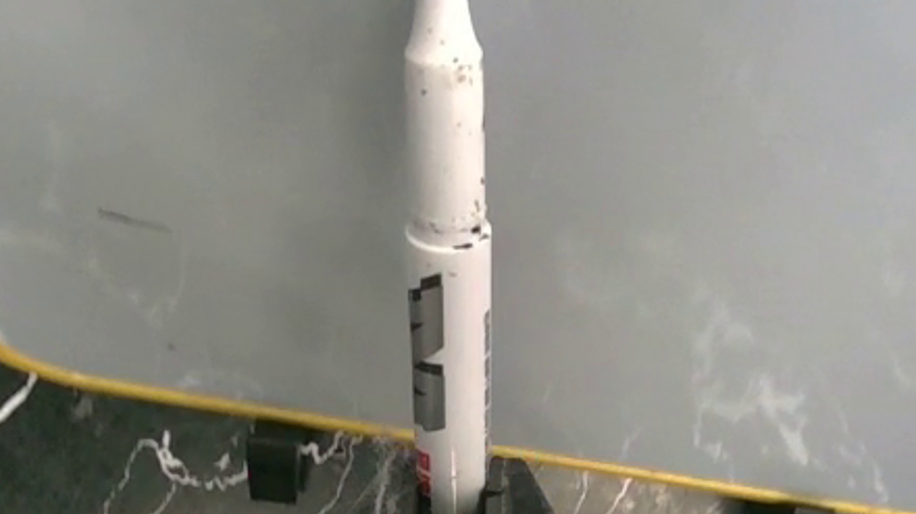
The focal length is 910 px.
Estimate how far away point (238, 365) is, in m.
0.208
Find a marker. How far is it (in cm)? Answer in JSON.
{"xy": [446, 173], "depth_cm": 9.9}
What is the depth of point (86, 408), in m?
0.258
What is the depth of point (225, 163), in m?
0.127
